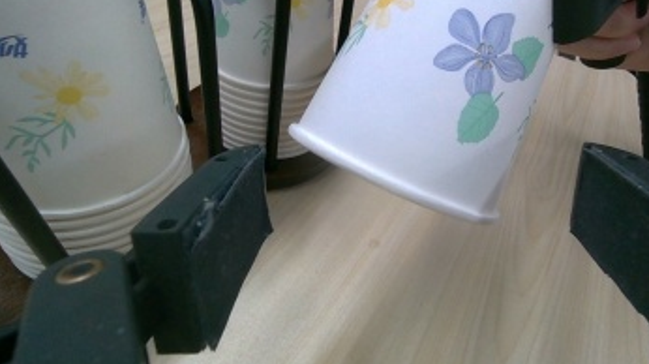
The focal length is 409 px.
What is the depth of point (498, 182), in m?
0.11
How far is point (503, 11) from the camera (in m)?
0.10
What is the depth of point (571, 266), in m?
0.24
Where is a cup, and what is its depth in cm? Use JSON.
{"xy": [434, 76], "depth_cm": 9.9}
